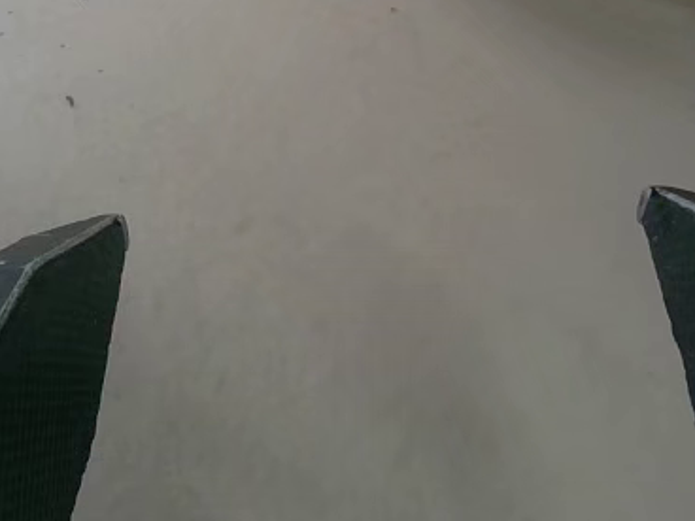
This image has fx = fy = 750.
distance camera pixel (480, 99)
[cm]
19.0 cm.

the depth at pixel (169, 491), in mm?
127 mm.

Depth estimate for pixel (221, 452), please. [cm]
13.2 cm.

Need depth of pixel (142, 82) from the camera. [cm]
17.3 cm.

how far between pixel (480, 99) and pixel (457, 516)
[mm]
104 mm.

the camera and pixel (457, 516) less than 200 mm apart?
Yes.

